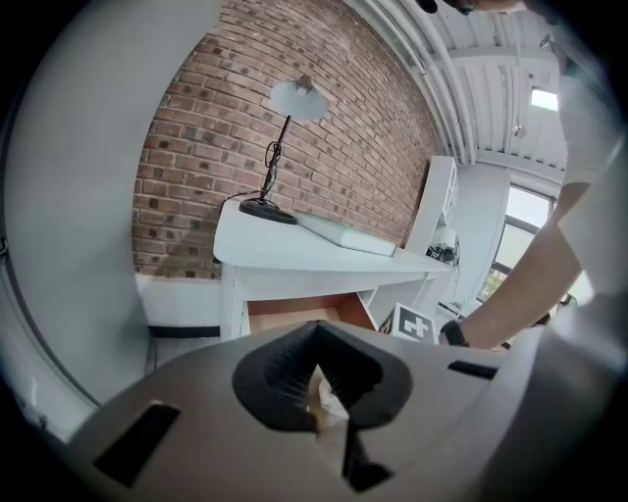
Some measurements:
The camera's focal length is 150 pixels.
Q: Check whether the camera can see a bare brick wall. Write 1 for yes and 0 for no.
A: 1
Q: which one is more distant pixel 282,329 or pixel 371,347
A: Pixel 282,329
